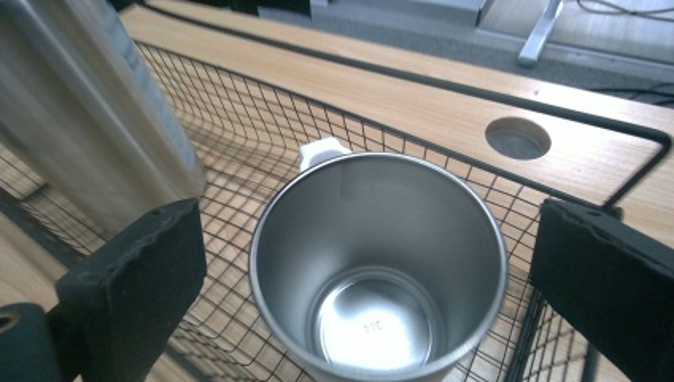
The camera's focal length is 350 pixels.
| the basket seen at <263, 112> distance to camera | 33 cm |
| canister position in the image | <86, 120> |
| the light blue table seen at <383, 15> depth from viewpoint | Not in frame |
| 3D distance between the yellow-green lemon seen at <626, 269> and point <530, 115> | Not in the image |
